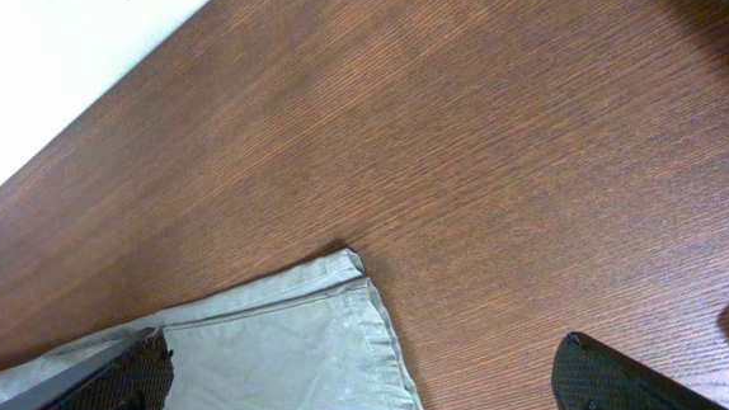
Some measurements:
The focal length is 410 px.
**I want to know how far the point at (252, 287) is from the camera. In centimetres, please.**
The point at (252, 287) sits about 34.6 centimetres away.

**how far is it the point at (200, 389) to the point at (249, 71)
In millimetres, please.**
Looks like 284 millimetres.

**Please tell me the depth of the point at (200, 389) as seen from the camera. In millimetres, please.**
Estimated at 372 millimetres.

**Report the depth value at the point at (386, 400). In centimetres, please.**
It's roughly 31.0 centimetres from the lens.

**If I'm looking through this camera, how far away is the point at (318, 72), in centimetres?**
31.5 centimetres, roughly.

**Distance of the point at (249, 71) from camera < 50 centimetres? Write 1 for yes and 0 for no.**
1

